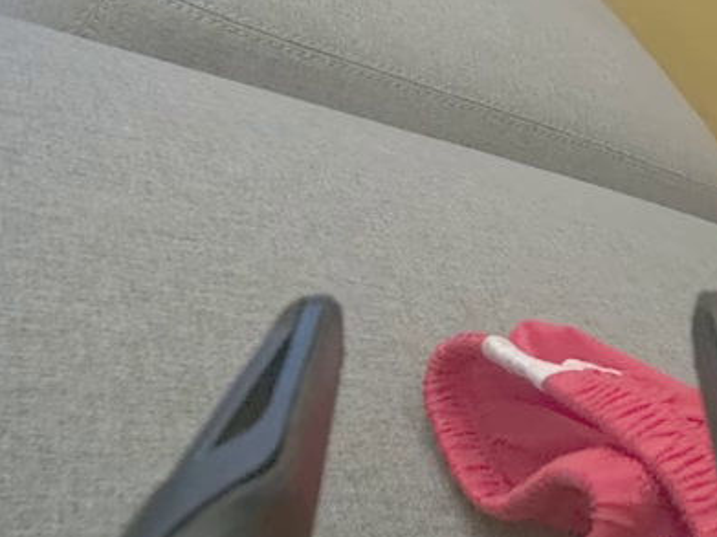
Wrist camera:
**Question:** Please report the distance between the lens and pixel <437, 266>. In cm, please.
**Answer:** That's 29.5 centimeters.

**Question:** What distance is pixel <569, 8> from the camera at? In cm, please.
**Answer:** 77.1 centimeters, roughly.

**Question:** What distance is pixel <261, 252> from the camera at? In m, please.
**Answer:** 0.261 meters.

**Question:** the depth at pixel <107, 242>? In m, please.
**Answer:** I'd estimate 0.237 meters.

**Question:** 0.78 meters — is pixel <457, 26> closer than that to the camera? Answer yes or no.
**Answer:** yes

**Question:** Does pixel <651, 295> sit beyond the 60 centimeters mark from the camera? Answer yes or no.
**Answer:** no

